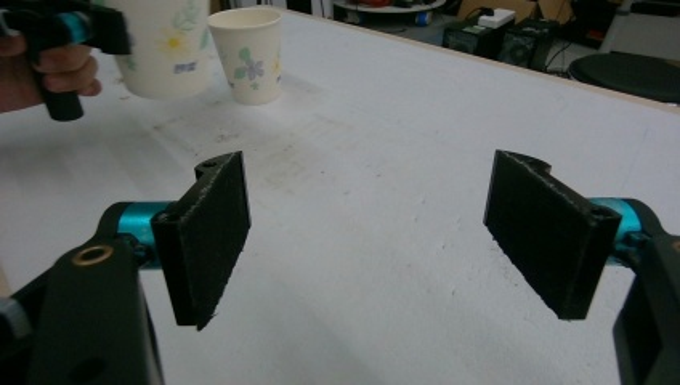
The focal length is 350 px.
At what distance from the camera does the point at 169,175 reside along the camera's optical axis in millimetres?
278

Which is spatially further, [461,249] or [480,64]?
[480,64]

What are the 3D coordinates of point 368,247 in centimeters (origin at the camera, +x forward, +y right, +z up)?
(21.8, 1.8, -3.5)

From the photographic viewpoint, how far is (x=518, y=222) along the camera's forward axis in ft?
0.316

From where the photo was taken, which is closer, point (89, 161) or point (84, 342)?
point (84, 342)

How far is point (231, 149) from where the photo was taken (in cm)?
30.5

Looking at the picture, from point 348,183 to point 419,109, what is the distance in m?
0.139

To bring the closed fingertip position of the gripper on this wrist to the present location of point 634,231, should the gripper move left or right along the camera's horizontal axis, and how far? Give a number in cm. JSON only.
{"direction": "right", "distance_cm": 5.8}

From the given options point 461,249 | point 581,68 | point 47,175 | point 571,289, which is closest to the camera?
point 571,289

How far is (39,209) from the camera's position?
0.823 ft

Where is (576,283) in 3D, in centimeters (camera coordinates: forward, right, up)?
(7.6, 5.2, -2.0)

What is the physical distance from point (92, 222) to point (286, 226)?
13.6 cm

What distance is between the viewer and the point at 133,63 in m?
0.207

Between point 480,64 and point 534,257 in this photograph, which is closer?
point 534,257

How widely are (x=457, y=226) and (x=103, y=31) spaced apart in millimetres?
241

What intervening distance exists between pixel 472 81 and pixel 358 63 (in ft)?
0.473

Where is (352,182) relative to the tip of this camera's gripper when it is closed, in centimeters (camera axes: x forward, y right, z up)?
(15.6, 0.1, 1.4)

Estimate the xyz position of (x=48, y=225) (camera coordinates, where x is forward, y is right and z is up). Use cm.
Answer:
(23.9, -20.1, -2.3)

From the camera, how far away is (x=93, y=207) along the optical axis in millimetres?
251

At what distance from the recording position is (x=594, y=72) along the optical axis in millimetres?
946

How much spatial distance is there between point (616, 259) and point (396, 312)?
0.397ft

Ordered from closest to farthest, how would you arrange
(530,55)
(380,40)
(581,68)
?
(380,40) → (581,68) → (530,55)

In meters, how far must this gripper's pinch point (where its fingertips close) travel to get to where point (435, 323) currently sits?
0.100

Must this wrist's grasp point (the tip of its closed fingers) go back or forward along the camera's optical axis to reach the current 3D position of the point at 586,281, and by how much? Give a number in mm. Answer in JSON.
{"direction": "back", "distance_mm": 37}

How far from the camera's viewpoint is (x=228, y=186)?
96 millimetres

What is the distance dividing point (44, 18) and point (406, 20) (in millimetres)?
3138

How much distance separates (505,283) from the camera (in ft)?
0.645
